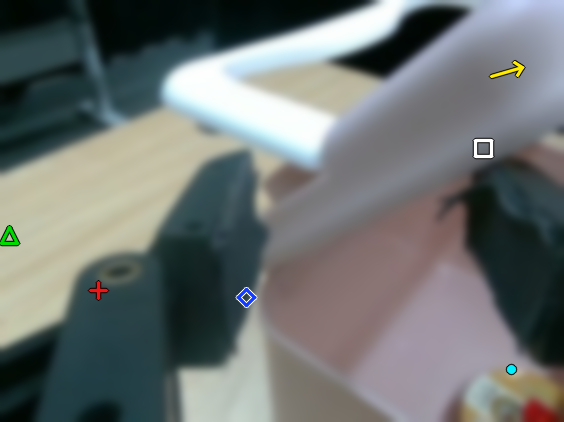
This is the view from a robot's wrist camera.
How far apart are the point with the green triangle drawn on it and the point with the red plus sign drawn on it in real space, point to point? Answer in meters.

Estimated: 0.406m.

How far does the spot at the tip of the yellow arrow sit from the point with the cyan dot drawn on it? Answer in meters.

Looks like 0.239m.

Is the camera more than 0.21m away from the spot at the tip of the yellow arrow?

Nope

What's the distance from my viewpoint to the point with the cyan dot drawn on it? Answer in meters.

Somewhere near 0.276m.

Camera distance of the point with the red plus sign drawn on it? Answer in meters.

The point with the red plus sign drawn on it sits about 0.070m away.

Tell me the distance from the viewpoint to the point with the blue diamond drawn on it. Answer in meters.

It's about 0.096m away.

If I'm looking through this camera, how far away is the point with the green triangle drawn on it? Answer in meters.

About 0.424m from the camera.

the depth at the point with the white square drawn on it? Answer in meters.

The depth is 0.094m.

